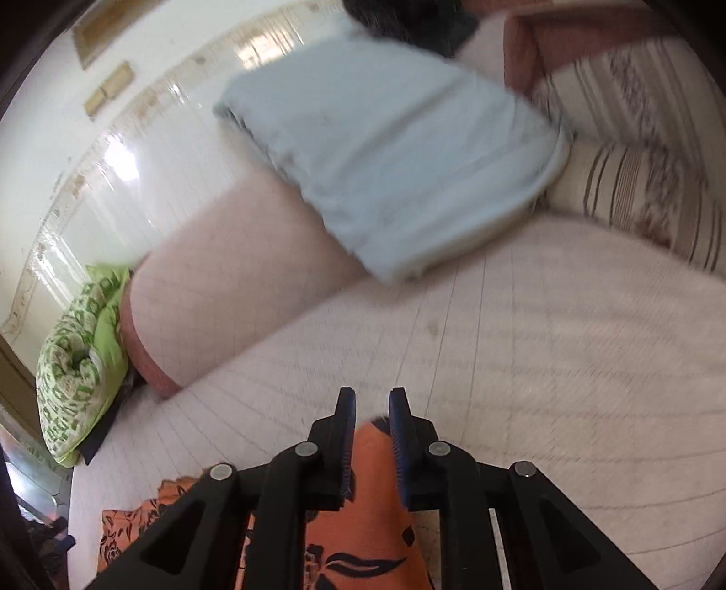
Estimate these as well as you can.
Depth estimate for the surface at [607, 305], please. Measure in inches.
Maybe 7.4 inches.
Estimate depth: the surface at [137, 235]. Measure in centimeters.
The surface at [137, 235] sits about 53.7 centimeters away.
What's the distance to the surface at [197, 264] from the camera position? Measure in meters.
The depth is 0.378 meters.
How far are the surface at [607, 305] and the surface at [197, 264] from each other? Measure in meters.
Roughly 0.524 meters.
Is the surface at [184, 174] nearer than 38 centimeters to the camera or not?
No.
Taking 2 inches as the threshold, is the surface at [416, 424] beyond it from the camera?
Yes.
